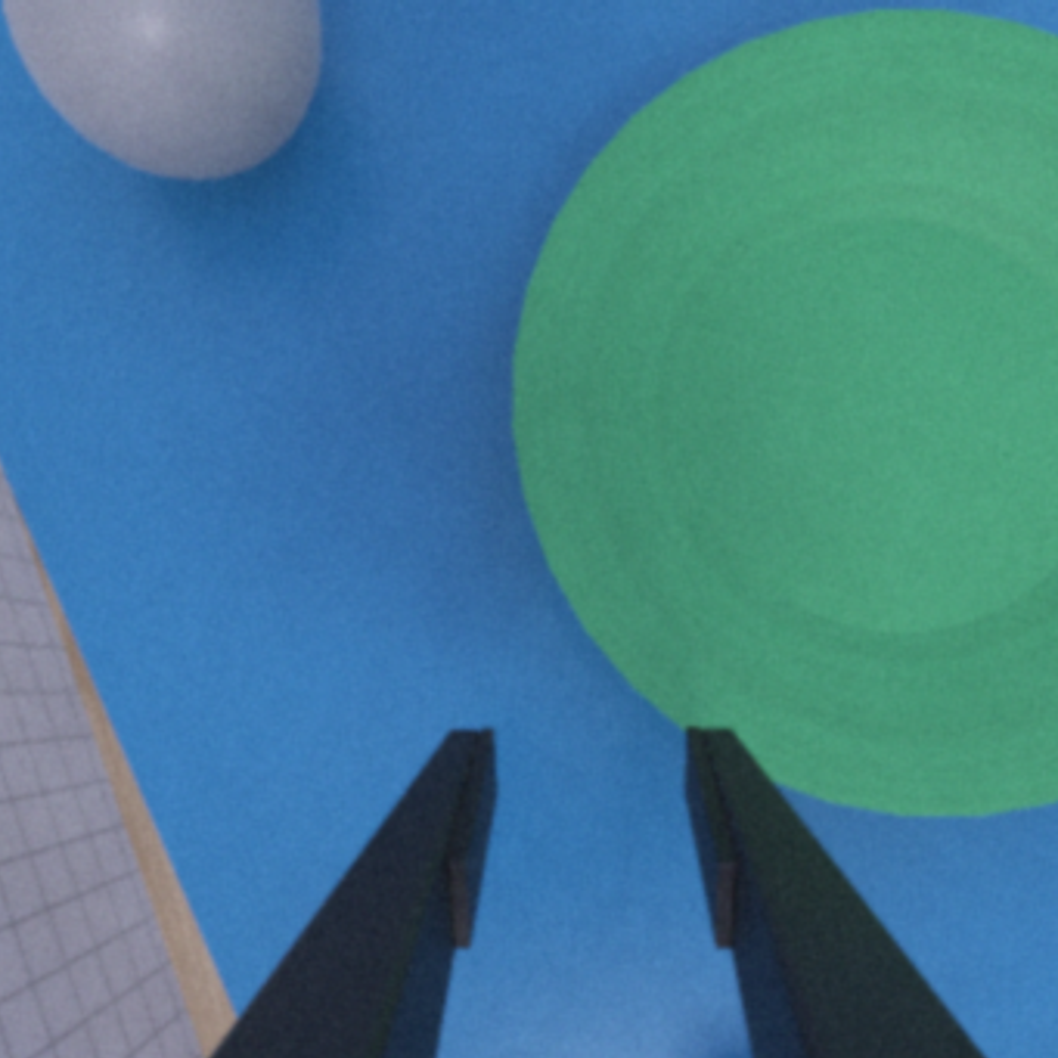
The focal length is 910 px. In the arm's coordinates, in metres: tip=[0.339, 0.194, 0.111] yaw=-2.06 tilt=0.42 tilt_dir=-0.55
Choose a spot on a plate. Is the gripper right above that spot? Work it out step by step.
Plate: pixel (929, 411)
Where the gripper would land: (585, 746)
Gap right in the image ≈ 0.074 m
Gap up in the image ≈ 0.071 m
Image right, in the arm's axes = (cos(yaw), sin(yaw)) = (cos(-2.06), sin(-2.06)) = (-0.470, -0.883)
Image up, in the arm's axes = (-sin(yaw), cos(yaw)) = (0.883, -0.470)
Move = gap right × image right + gap up × image up = 0.074 × (-0.470, -0.883) + 0.071 × (0.883, -0.470) = (0.028, -0.099) m
New position = tip + move = (0.339, 0.194) + (0.028, -0.099) = (0.367, 0.095) m
Length of the move = √(0.028² + (-0.099)²) = 0.103 m
Lined up (within 0.02 m)? 0.103 ≥ 0.02, so no
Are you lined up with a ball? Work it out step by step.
Ball: pixel (175, 76)
Where the gripper would land: (585, 746)
Gap right in the image ≈ -0.071 m
Gap up in the image ≈ 0.119 m
Image right, in the arm's axes = (cos(yaw), sin(yaw)) = (cos(-2.06), sin(-2.06)) = (-0.470, -0.883)
Image up, in the arm's axes = (-sin(yaw), cos(yaw)) = (0.883, -0.470)
Move = gap right × image right + gap up × image up = -0.071 × (-0.470, -0.883) + 0.119 × (0.883, -0.470) = (0.138, 0.007) m
New position = tip + move = (0.339, 0.194) + (0.138, 0.007) = (0.477, 0.201) m
Length of the move = √(0.138² + 0.007²) = 0.138 m
Lined up (within 0.02 m)? 0.138 ≥ 0.02, so no
